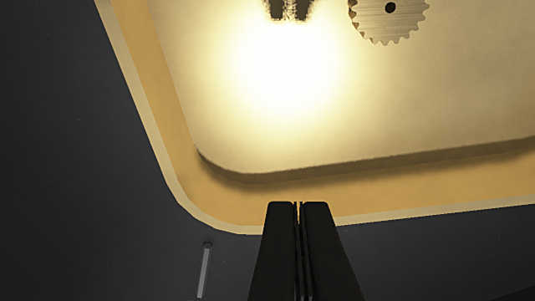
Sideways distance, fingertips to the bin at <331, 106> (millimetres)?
30 mm to the right, approximately.
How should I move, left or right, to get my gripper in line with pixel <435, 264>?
Right for pixel <435, 264>.
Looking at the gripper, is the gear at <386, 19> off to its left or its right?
Confirmed: right.
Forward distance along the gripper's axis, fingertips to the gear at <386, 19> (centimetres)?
Around 11.2 cm forward.
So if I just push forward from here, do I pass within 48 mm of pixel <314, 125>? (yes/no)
yes
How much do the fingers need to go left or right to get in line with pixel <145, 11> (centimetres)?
It's 8.5 cm to the left.
